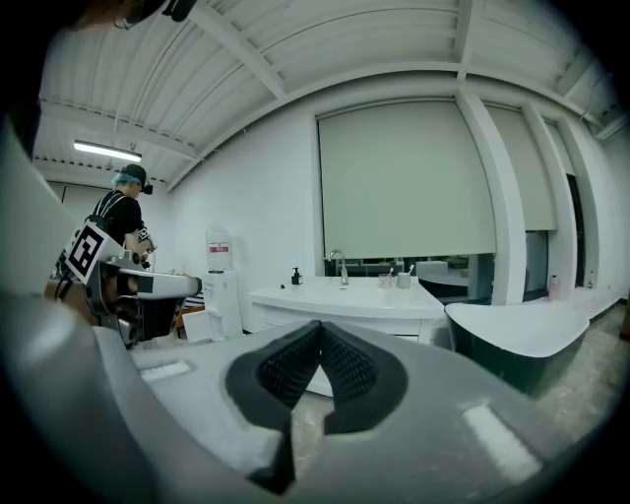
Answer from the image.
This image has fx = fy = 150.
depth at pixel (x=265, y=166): 1.48 metres
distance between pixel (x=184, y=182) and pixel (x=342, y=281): 3.81 metres
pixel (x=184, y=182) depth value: 2.46 metres
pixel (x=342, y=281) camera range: 1.08 metres
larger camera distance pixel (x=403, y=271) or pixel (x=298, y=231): Pixel (x=403, y=271)
